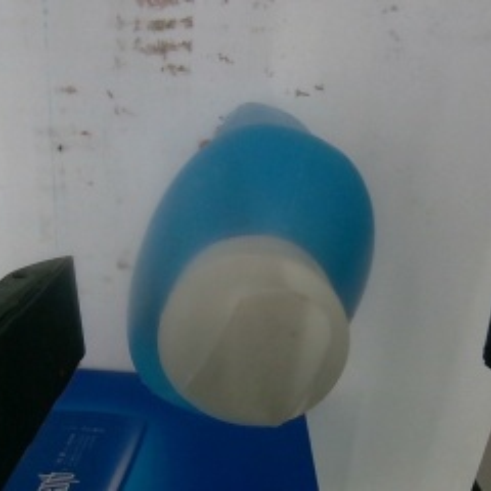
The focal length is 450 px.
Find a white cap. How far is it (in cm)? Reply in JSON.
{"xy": [254, 322], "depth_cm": 6.6}
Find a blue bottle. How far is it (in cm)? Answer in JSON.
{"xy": [256, 252], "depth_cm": 7.5}
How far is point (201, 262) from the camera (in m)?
0.076
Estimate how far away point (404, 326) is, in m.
0.294
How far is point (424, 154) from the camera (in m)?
0.263
